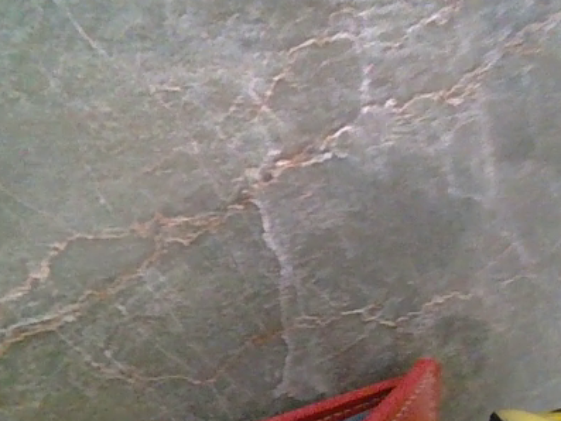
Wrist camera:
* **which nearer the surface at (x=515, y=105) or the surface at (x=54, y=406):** the surface at (x=54, y=406)
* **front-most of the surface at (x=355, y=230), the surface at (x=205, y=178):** the surface at (x=205, y=178)
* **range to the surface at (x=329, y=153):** 114 mm
